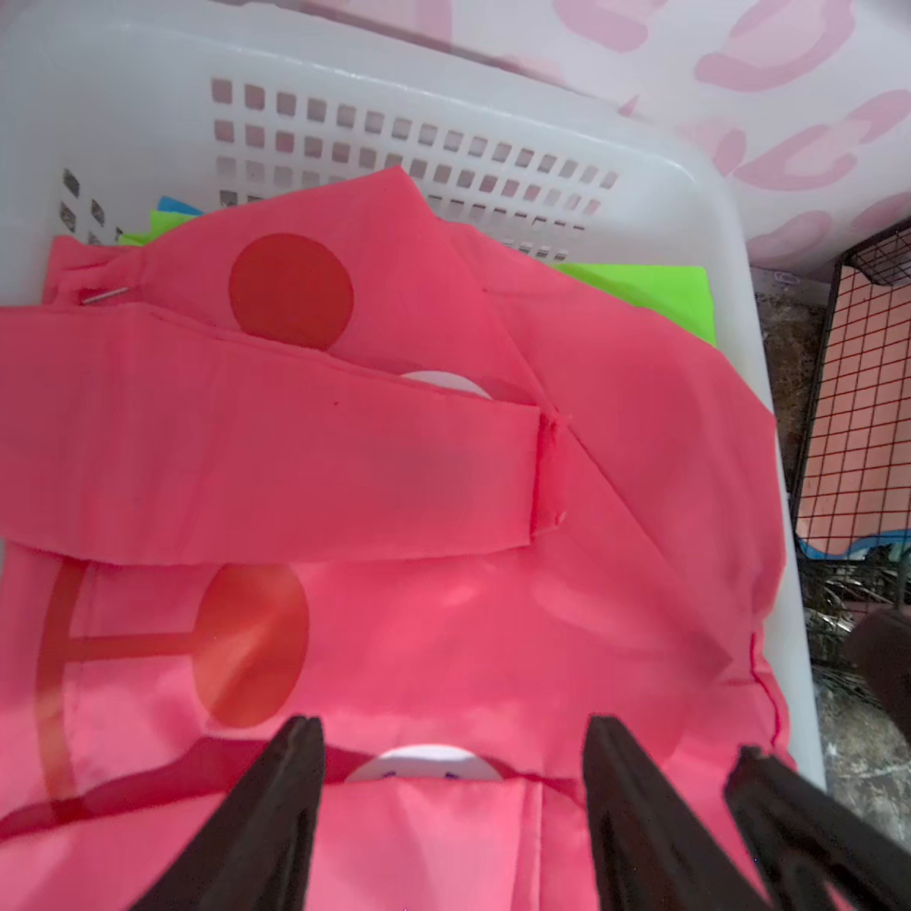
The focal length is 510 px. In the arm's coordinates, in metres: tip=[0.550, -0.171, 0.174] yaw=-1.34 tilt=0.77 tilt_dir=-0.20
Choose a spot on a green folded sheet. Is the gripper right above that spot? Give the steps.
Green folded sheet: pixel (649, 297)
Spot straight below the gripper: (383, 684)
Gap right in the image ≈ 0.105 m
Gap up in the image ≈ 0.131 m
Image right, in the arm's axes = (cos(yaw), sin(yaw)) = (cos(-1.34), sin(-1.34)) = (0.229, -0.973)
Image up, in the arm's axes = (-sin(yaw), cos(yaw)) = (0.973, 0.229)
Move = gap right × image right + gap up × image up = 0.105 × (0.229, -0.973) + 0.131 × (0.973, 0.229) = (0.152, -0.072) m
Target = tip + move = (0.550, -0.171) + (0.152, -0.072) = (0.702, -0.243) m
Distance to move = √(0.152² + (-0.072)²) = 0.168 m
Lined up (within 0.02 m)? 0.168 ≥ 0.02, so no
